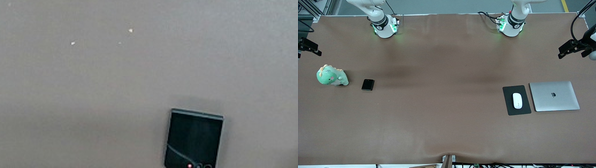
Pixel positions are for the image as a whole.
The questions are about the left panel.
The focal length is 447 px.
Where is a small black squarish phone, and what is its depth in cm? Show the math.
Location: (193, 142)
Edge pixels: (167, 138), (218, 146)
Apparent size = √((218 - 167)² + (146 - 138)²) = 52 px
Actual size ≈ 7.1 cm
Distance = focal length × actual size / apparent size = 447 × 7.1 / 52 = 61.0 cm
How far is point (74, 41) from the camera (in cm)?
60.2
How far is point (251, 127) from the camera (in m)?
0.614
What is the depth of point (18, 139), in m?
0.628
